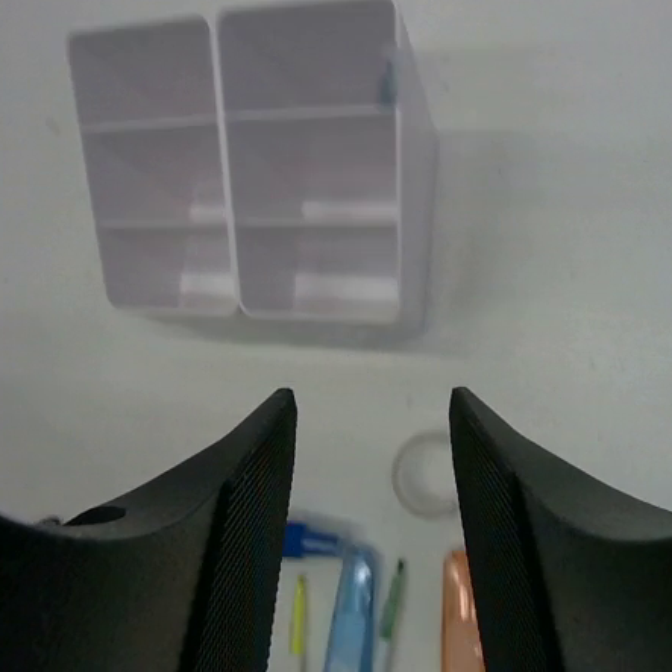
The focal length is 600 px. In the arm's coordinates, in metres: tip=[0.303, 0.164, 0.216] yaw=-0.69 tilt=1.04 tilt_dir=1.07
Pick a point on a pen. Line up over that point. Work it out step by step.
Pen: at (389, 618)
Going straight down, the gripper lands at: (487, 394)
Offset right in the picture ≈ -0.059 m
Offset up in the picture ≈ -0.131 m
Picture right, in the arm's axes = (cos(yaw), sin(yaw)) = (cos(-0.69), sin(-0.69)) = (0.771, -0.637)
Picture up, in the arm's axes = (-sin(yaw), cos(yaw)) = (0.637, 0.771)
Move = offset right × picture right + offset up × picture up = -0.059 × (0.771, -0.637) + (-0.131) × (0.637, 0.771) = (-0.129, -0.063) m
Target = tip + move = (0.303, 0.164) + (-0.129, -0.063) = (0.174, 0.101) m
Distance to move = √((-0.129)² + (-0.063)²) = 0.144 m
Lined up to begin with (within 0.02 m)? 0.144 ≥ 0.02, so no
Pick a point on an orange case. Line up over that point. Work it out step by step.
Orange case: at (460, 625)
Going straight down, the gripper lands at: (487, 394)
Offset right in the picture ≈ -0.015 m
Offset up in the picture ≈ -0.129 m
Picture right, in the arm's axes = (cos(yaw), sin(yaw)) = (cos(-0.69), sin(-0.69)) = (0.771, -0.637)
Picture up, in the arm's axes = (-sin(yaw), cos(yaw)) = (0.637, 0.771)
Move = offset right × picture right + offset up × picture up = -0.015 × (0.771, -0.637) + (-0.129) × (0.637, 0.771) = (-0.094, -0.090) m
Target = tip + move = (0.303, 0.164) + (-0.094, -0.090) = (0.209, 0.074) m
Distance to move = √((-0.094)² + (-0.090)²) = 0.130 m
Lined up to begin with (within 0.02 m)? 0.130 ≥ 0.02, so no
